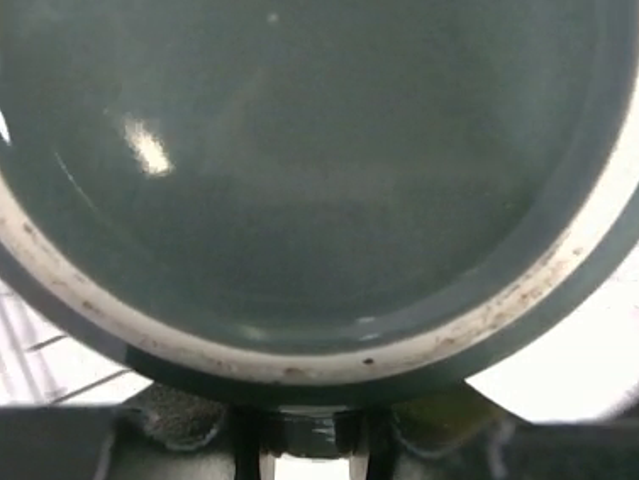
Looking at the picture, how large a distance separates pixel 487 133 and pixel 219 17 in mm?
34

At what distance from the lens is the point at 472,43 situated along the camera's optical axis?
7.6cm

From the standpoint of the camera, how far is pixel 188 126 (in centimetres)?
8.0

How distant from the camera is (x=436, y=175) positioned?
3.10 inches

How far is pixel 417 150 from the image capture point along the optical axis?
78 mm

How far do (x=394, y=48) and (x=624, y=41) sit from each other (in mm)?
26

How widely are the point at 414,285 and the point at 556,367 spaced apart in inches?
16.64

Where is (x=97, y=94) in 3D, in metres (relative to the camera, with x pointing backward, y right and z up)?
(-0.079, -0.027, 0.018)

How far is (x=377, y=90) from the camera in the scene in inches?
3.05

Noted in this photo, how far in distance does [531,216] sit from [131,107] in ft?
0.162

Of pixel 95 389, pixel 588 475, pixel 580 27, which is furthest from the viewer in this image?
pixel 95 389

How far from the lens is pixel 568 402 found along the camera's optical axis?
466mm

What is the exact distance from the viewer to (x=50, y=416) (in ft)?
0.113

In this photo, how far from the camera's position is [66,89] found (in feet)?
0.256

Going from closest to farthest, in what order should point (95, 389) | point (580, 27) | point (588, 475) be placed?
point (588, 475), point (580, 27), point (95, 389)

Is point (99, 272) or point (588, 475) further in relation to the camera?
point (99, 272)

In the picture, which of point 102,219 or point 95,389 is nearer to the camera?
point 102,219

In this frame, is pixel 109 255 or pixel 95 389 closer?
pixel 109 255

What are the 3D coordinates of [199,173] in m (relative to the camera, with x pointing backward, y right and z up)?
(-0.080, -0.015, 0.008)

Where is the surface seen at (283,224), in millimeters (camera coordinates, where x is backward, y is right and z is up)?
(-80, -4, 2)

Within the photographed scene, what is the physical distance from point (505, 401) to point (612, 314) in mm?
107

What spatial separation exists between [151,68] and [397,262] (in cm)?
3.7

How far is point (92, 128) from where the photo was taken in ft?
0.260
